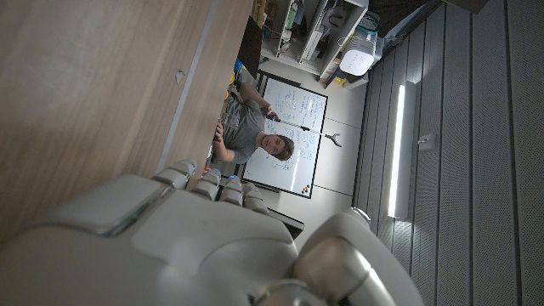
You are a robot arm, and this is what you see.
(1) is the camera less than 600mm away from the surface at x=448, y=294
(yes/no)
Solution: No
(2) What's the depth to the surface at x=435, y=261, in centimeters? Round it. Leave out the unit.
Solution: 133
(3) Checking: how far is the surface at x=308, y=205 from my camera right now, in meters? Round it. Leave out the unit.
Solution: 2.34
